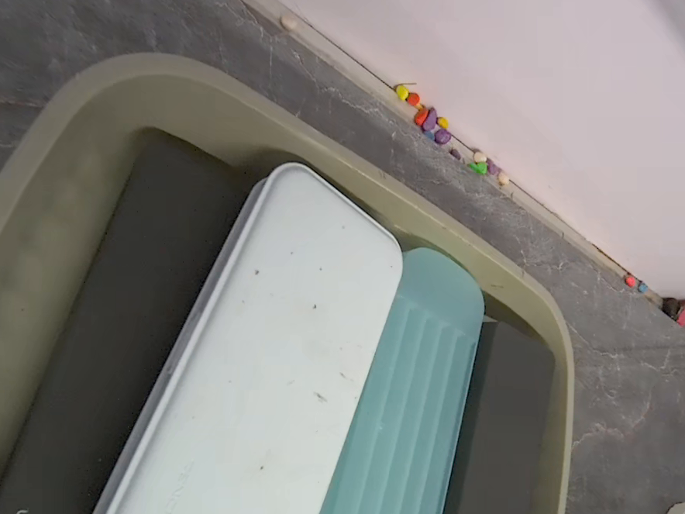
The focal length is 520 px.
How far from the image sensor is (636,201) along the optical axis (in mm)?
475

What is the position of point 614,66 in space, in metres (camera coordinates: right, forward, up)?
(0.189, 0.360, 0.121)

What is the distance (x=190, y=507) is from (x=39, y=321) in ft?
0.36

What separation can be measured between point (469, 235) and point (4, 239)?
0.23 m

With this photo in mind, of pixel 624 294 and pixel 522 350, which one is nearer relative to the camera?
pixel 522 350

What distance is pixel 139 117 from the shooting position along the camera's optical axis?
266 millimetres

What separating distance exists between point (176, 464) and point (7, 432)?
0.08 meters

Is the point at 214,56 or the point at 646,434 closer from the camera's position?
the point at 214,56

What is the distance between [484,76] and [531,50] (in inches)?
1.51

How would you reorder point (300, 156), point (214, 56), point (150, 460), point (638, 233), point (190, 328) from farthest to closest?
point (638, 233)
point (214, 56)
point (300, 156)
point (190, 328)
point (150, 460)

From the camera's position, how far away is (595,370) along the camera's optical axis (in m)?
0.49

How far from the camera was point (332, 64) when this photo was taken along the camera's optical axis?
38.0 cm

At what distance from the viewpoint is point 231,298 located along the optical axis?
238 millimetres

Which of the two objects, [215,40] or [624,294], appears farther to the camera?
[624,294]

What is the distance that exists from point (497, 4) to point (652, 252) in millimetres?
344

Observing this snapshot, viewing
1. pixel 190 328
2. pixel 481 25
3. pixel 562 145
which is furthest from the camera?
pixel 562 145

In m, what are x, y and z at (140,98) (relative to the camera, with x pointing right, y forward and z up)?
(-0.087, 0.252, 0.063)

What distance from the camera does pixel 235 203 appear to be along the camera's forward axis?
0.28m

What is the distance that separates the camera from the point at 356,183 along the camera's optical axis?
0.966 ft

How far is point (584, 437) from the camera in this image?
466 millimetres

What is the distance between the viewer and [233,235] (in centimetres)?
25.9

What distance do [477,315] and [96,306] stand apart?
0.22 meters

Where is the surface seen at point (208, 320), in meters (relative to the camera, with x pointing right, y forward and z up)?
(-0.057, 0.233, -0.027)
